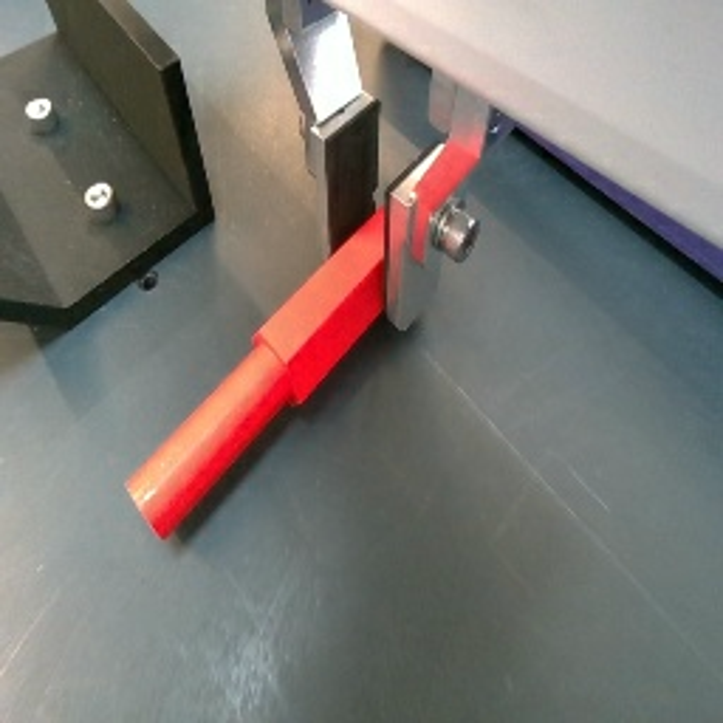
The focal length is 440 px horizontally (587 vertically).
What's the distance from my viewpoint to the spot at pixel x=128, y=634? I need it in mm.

It's about 111 millimeters away.

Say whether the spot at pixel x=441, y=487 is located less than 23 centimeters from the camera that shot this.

Yes.

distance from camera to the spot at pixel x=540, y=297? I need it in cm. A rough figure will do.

Around 16 centimeters.

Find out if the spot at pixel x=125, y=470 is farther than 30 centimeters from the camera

No.

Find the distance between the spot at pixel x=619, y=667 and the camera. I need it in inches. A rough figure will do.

It's about 4 inches away.

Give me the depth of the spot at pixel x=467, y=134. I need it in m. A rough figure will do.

It's roughly 0.11 meters from the lens.

